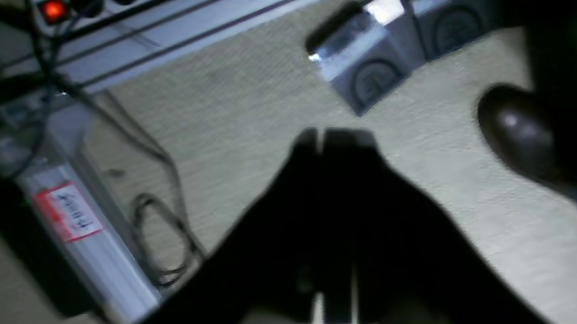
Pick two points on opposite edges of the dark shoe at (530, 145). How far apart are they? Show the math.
Physical size ≈ 7.8 cm
Edges: (500, 159), (554, 136)
Size in pixels = √((554 - 500)² + (159 - 136)²) = 59 px
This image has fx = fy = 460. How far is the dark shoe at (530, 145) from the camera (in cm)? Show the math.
Distance = focal length · physical size / size in pixels = 460 · 7.8 / 59 = 60.8 cm
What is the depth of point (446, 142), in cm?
68.5
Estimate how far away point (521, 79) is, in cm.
66.0
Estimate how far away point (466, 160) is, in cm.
70.2
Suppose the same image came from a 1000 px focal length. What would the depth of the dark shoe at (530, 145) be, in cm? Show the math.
Distance = focal length · physical size / size in pixels = 1000 · 7.8 / 59 = 132.2 cm
